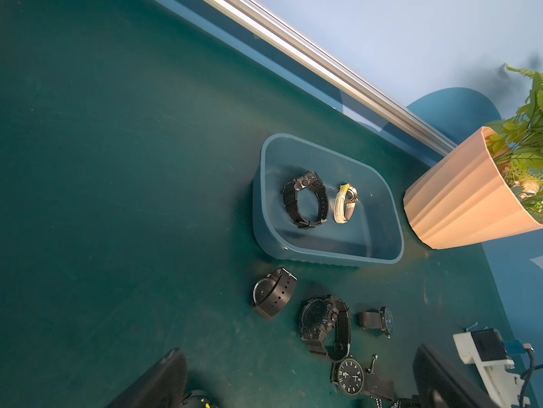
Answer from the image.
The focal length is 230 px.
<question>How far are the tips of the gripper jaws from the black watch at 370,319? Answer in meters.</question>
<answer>0.266 meters</answer>
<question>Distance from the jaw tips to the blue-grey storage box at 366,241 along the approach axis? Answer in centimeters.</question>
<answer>27.1 centimeters</answer>
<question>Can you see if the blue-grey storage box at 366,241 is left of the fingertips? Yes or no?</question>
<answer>no</answer>
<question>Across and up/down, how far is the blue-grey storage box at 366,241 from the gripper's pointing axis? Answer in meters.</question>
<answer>right: 0.114 meters / down: 0.132 meters</answer>
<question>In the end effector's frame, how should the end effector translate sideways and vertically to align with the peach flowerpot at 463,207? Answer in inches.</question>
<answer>right: 11.4 inches / down: 3.4 inches</answer>
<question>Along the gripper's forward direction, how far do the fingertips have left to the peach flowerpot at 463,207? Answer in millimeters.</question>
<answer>302 millimeters</answer>
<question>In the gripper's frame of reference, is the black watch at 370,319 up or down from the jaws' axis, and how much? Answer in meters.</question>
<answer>down: 0.185 meters</answer>
